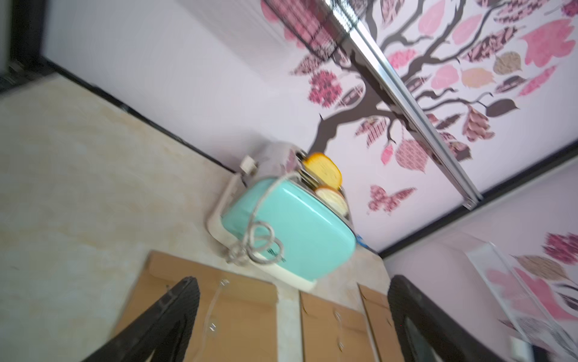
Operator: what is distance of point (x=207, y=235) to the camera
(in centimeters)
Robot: 36.7
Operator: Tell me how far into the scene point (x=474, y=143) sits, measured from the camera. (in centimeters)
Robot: 59.5
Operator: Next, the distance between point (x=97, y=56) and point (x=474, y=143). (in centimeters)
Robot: 95.4
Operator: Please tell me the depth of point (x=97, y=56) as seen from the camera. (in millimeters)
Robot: 396
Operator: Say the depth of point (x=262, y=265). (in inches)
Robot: 15.7
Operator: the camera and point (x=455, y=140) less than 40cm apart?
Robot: Nope
